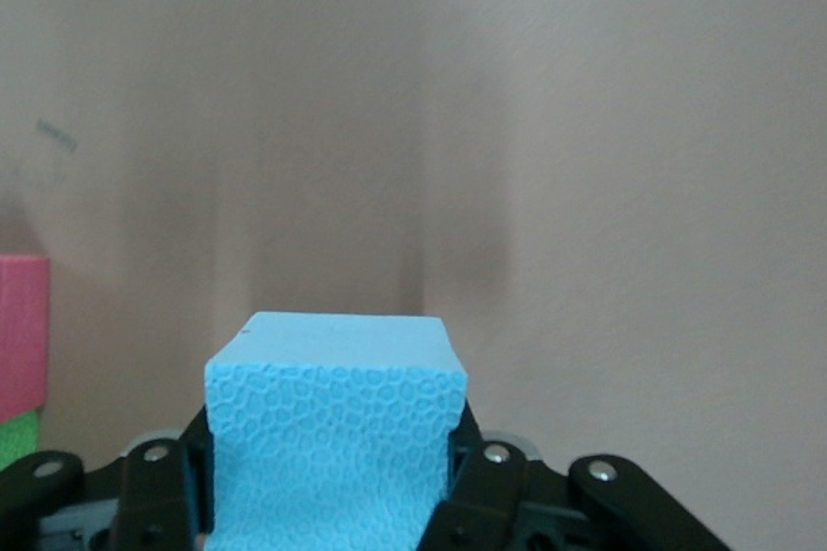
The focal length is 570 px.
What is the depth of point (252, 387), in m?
0.118
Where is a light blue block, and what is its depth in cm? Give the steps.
Position in the image: (335, 411)
Edges: (214, 435), (446, 435)
Size in pixels = 446 - 214 = 232 px
Actual size ≈ 4.9 cm
Distance from the camera = focal length × actual size / size in pixels = 570 × 4.9 / 232 = 12.0 cm
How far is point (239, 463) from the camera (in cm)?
12.0
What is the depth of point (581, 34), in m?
0.208
